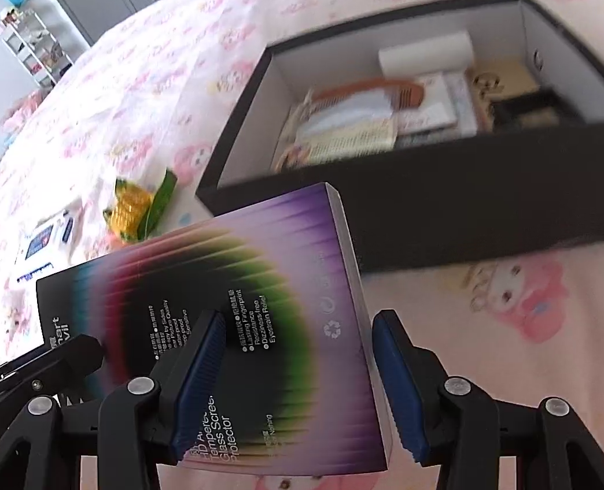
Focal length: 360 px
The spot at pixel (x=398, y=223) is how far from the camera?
Its depth is about 0.222 m.
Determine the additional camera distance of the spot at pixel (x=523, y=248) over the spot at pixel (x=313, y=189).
0.102 m, approximately.
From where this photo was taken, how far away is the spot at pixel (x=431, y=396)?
Around 0.076 m.
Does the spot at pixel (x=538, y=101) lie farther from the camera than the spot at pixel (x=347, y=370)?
Yes
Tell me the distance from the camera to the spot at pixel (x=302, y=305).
Roughly 0.117 m from the viewpoint.
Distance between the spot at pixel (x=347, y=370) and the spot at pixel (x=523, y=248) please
I get 0.184 m.
